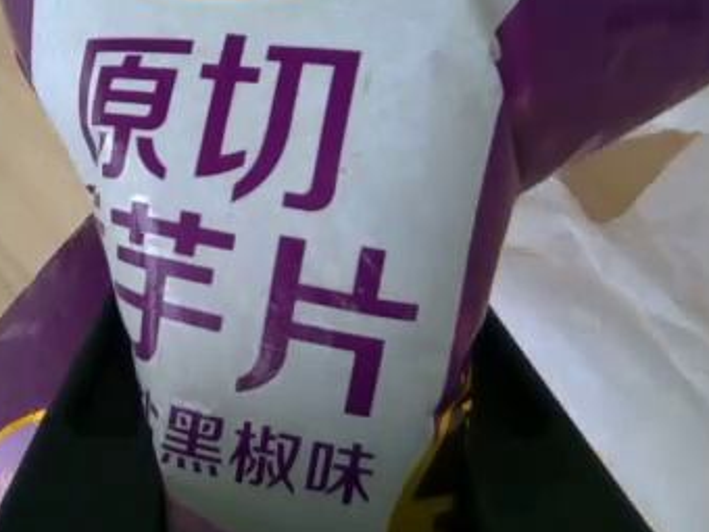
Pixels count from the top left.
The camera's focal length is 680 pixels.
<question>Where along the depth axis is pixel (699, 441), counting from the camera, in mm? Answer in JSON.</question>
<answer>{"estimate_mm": 288}</answer>
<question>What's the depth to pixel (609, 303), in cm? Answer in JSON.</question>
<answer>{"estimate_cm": 31.5}</answer>
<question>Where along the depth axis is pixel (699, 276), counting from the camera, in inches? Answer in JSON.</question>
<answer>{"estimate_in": 11.6}</answer>
